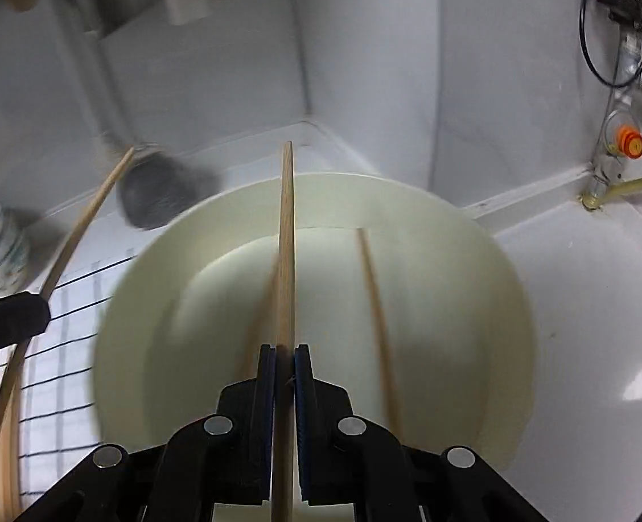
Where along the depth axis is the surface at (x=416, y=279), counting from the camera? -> Approximately 280 mm
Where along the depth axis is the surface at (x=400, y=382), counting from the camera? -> Approximately 221 mm
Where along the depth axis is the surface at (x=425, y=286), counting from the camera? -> Approximately 276 mm
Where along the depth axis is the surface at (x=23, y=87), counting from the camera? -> Approximately 266 mm
